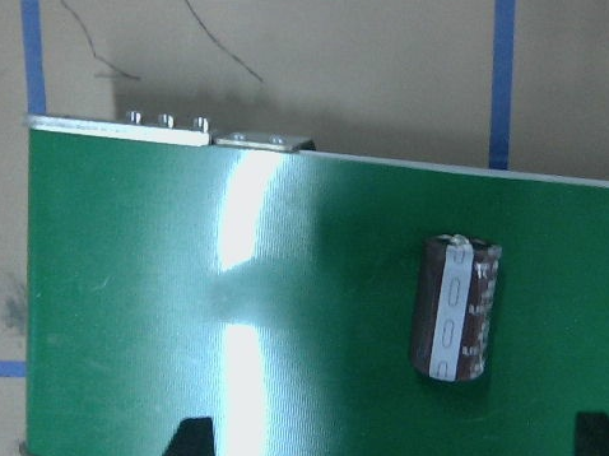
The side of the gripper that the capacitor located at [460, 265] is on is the right.
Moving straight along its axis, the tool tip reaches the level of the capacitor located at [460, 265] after 2.8 in.
